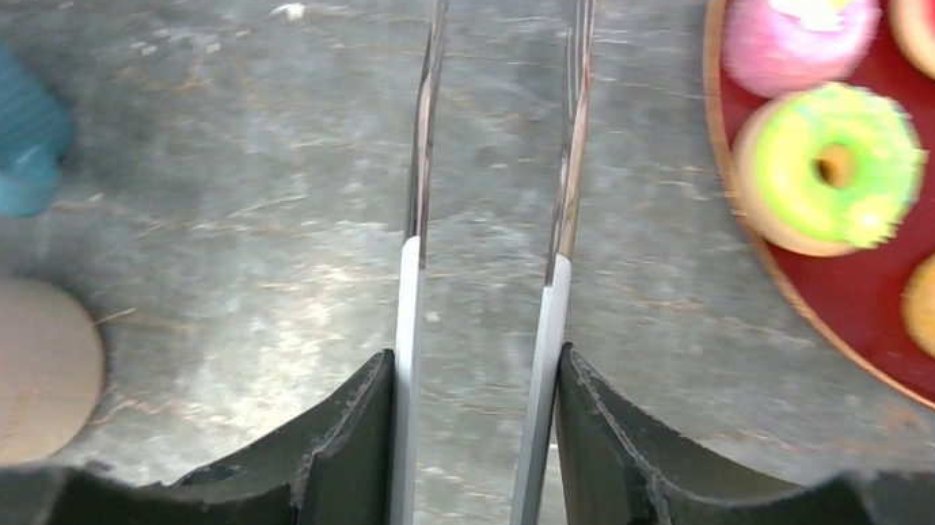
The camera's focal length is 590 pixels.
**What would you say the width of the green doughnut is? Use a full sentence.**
From the image, the width of the green doughnut is estimated at 6.4 centimeters.

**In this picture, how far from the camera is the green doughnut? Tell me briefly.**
The camera depth at the green doughnut is 23.0 centimeters.

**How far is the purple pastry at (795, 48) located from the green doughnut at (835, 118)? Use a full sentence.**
A string stretched from the purple pastry at (795, 48) to the green doughnut at (835, 118) would measure 3.3 centimeters.

